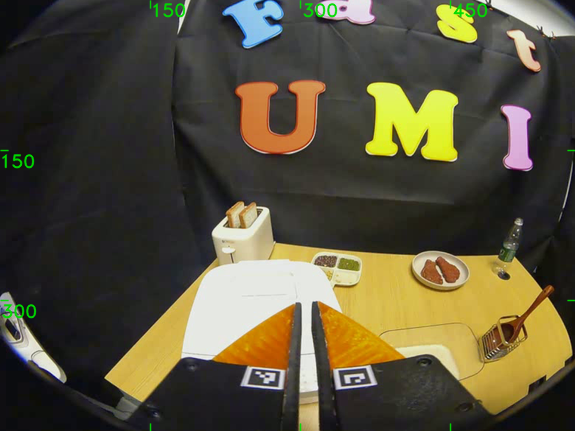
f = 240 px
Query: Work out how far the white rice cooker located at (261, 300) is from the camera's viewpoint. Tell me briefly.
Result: The depth is 13.3 in.
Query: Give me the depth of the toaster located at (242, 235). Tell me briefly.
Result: Estimated at 22.2 in.
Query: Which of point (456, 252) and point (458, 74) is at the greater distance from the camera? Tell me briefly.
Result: It would be point (456, 252).
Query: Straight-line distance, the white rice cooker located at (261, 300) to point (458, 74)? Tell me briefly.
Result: They're about 37.4 in apart.
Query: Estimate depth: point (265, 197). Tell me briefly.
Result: 32.0 in or so.
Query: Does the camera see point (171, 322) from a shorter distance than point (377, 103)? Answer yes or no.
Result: Yes.
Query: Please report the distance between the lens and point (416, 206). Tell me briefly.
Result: Point (416, 206) sits about 28.8 in away.
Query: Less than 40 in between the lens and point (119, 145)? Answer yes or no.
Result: Yes.
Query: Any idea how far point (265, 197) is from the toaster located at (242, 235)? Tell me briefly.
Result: Close to 11.1 in.
